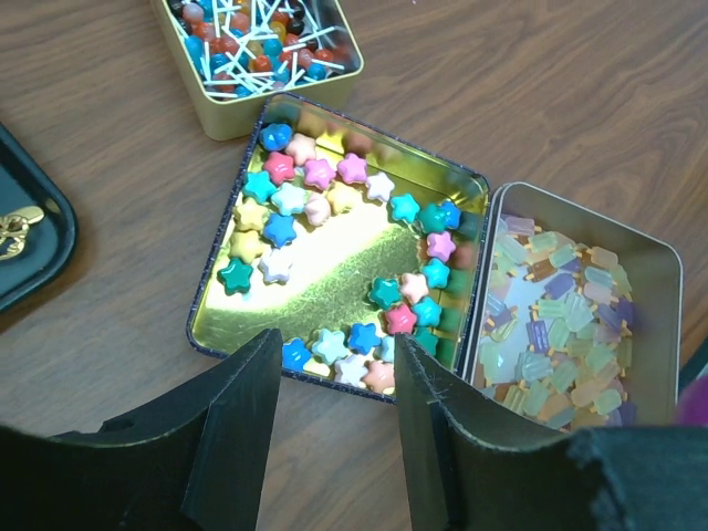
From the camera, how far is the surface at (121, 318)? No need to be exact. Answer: The distance between the lens and the surface at (121, 318) is 27 centimeters.
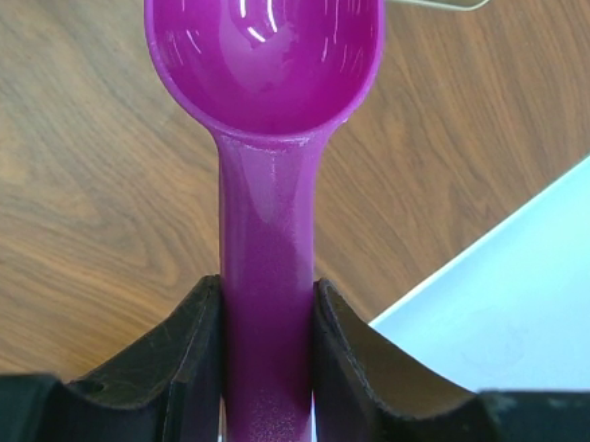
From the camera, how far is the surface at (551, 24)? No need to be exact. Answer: The distance between the lens and the surface at (551, 24) is 39 centimeters.
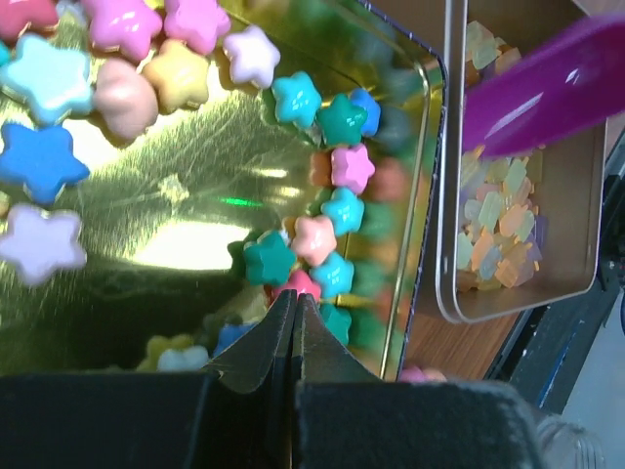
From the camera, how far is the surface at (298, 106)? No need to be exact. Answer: The distance between the lens and the surface at (298, 106) is 16 centimeters.
